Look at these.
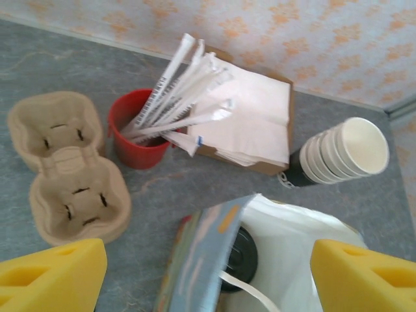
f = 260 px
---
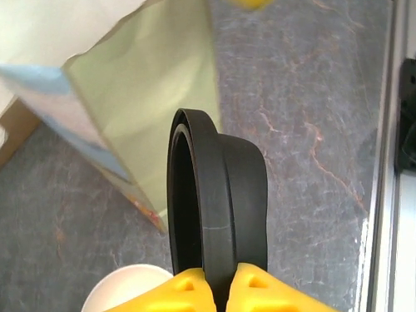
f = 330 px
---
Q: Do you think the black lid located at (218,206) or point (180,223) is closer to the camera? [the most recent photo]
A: The black lid located at (218,206)
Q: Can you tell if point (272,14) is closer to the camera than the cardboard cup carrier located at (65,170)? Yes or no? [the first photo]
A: No
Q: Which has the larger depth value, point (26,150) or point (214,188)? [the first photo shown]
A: Point (214,188)
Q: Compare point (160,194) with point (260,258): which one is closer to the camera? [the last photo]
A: Point (260,258)
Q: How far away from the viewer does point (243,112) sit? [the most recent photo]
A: 47.7 cm
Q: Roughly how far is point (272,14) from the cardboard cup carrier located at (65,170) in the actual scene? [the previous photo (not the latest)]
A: 43.2 cm
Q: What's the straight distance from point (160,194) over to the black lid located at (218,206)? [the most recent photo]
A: 23.3 cm
